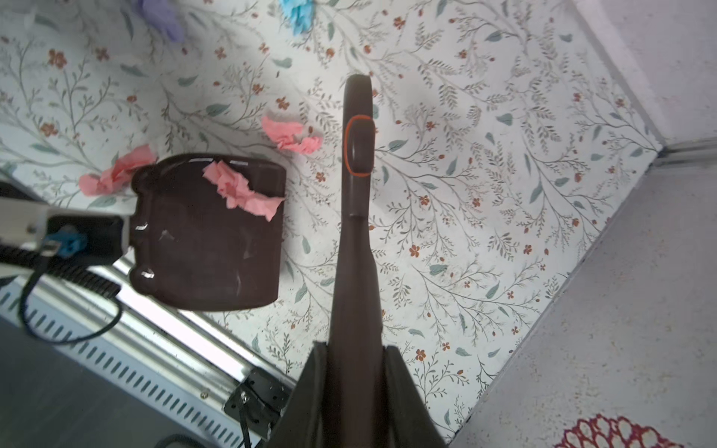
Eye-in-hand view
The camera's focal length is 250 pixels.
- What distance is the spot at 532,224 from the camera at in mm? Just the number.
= 431
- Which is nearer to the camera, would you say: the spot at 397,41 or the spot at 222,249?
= spot at 222,249
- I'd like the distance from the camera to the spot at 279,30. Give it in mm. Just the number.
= 334
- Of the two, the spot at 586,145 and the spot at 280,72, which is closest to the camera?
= spot at 280,72
